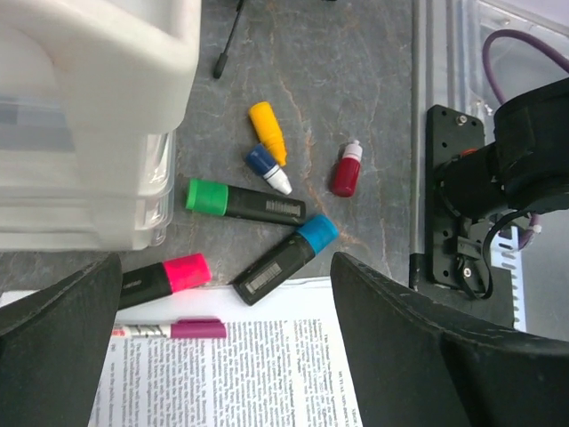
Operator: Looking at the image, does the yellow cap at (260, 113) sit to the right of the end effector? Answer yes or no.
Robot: yes
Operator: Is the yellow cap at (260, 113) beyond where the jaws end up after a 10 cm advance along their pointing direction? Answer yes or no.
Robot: yes
